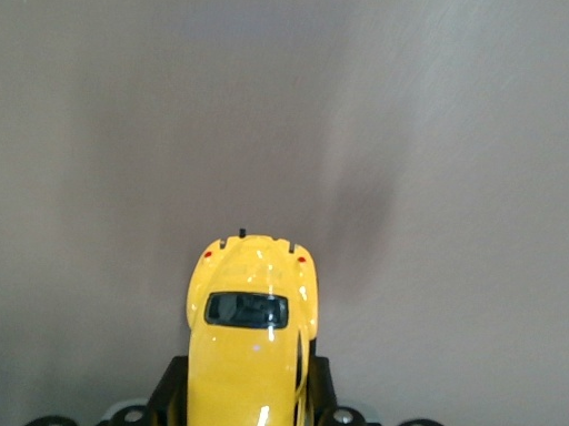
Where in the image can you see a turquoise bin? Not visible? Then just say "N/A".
N/A

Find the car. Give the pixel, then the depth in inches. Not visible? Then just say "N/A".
(247,363), 5.2 in

